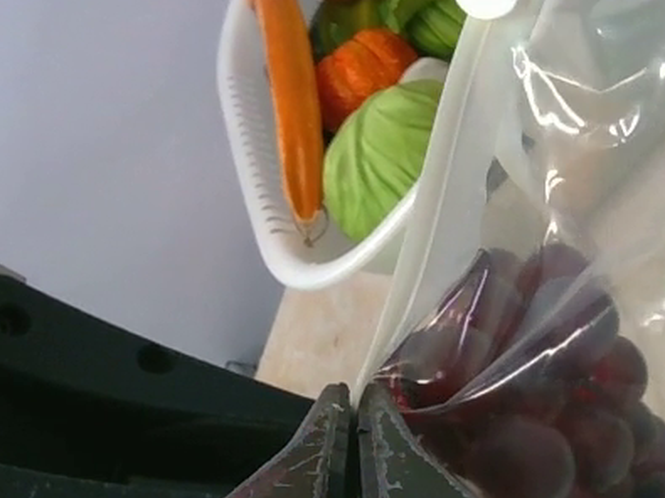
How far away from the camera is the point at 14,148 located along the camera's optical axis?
65.5 cm

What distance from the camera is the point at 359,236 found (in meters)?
0.403

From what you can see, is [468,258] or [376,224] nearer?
[468,258]

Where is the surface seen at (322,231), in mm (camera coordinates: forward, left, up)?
(446, 5, 10)

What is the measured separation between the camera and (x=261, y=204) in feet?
1.564

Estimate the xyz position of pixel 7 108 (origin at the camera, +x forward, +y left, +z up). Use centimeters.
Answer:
(64.3, 27.5, 11.8)

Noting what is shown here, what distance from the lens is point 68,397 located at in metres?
0.167

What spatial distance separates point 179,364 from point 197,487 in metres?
0.030

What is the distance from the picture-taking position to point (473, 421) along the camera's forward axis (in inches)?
5.95

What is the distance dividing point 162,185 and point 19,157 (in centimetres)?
12.7

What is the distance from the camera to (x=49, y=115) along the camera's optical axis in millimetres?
659

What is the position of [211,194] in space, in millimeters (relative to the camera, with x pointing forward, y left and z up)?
(742, 120, 53)

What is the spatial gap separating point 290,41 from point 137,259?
34.4 cm

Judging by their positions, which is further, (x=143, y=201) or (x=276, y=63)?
(x=143, y=201)

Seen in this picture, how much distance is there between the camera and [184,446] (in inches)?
7.05

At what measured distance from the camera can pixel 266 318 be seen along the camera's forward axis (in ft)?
2.666

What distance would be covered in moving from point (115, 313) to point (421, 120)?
1.511 feet

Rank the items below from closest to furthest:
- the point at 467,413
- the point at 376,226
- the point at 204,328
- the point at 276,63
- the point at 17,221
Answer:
the point at 467,413 < the point at 376,226 < the point at 276,63 < the point at 17,221 < the point at 204,328

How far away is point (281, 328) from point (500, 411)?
58.2 cm

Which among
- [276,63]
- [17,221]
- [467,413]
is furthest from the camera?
[17,221]

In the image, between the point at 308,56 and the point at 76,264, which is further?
the point at 76,264

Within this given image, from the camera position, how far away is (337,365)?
24.75 inches

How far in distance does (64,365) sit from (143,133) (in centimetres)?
55.8
